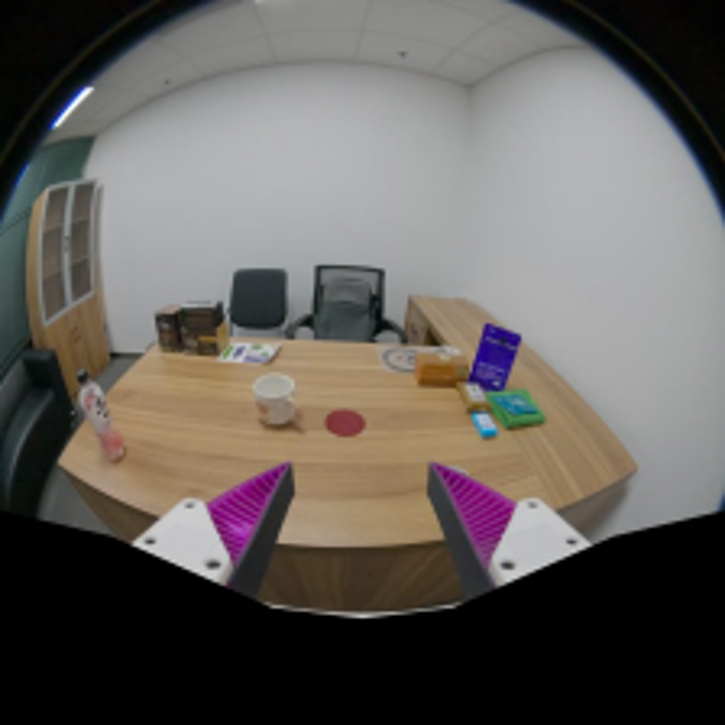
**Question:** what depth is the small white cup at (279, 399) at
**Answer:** Depth: 55.2 centimeters.

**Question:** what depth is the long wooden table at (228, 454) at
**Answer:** Depth: 50.4 centimeters.

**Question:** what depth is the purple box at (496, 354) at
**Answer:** Depth: 77.2 centimeters.

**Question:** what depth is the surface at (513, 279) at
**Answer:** Depth: 134.0 centimeters.

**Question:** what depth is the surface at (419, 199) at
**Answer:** Depth: 174.7 centimeters.

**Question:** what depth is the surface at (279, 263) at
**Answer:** Depth: 187.6 centimeters.

